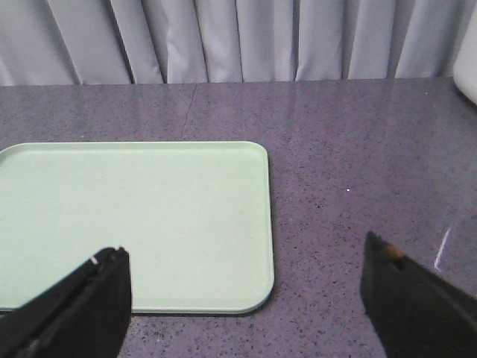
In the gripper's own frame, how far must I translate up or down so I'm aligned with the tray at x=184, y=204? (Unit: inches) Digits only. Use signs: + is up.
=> -4.6
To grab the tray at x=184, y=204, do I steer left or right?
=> left
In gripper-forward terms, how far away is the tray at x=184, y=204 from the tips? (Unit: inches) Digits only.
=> 11.4
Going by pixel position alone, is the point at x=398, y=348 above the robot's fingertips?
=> no
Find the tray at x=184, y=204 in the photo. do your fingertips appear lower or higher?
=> lower
